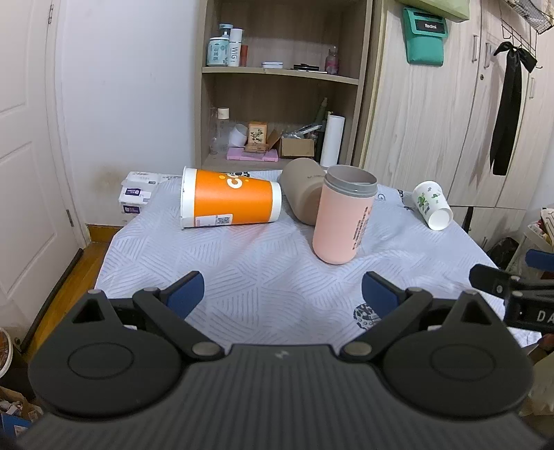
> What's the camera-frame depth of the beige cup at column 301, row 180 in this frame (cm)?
I'd estimate 37.0 cm.
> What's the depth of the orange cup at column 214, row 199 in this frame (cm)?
I'd estimate 32.0 cm.
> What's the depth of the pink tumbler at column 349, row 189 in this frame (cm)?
I'd estimate 25.8 cm.
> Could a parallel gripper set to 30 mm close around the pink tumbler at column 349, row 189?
No
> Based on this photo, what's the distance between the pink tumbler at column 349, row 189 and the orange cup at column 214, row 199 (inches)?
The distance is about 6.5 in.
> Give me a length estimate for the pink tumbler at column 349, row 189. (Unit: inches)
I'd guess 4.7 in.
